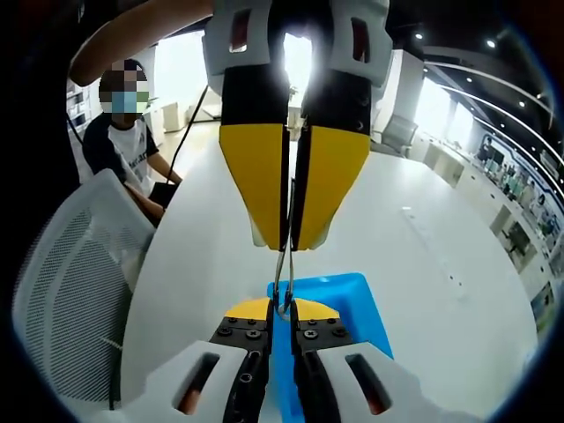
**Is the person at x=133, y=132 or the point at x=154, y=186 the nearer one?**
The person at x=133, y=132.

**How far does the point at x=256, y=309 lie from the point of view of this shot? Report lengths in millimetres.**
Around 90 millimetres.

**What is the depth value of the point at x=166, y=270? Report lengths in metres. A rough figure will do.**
Roughly 0.24 metres from the viewpoint.

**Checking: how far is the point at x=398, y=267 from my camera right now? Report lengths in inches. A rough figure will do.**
Estimated at 11 inches.

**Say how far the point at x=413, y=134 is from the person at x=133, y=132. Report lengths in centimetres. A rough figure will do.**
Around 277 centimetres, point to point.

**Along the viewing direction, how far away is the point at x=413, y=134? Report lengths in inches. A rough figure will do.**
It's roughly 73 inches from the lens.

